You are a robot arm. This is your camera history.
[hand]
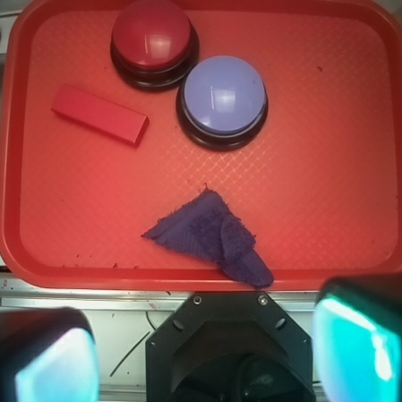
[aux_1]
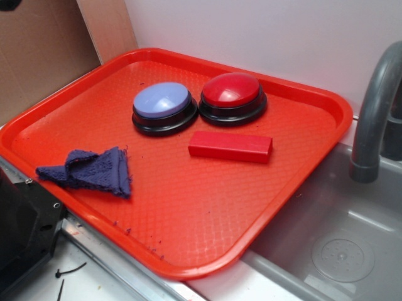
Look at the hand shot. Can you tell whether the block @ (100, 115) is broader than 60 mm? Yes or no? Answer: no
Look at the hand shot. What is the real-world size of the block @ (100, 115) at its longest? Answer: 90 mm
